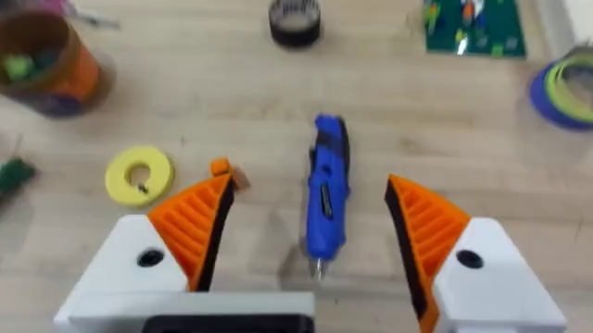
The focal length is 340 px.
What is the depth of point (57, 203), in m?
0.47
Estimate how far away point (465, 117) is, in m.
0.51
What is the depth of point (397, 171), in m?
0.48
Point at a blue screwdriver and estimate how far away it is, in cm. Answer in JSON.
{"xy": [330, 152], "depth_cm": 45.2}
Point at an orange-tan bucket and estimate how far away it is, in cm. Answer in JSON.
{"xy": [56, 92], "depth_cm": 46.5}
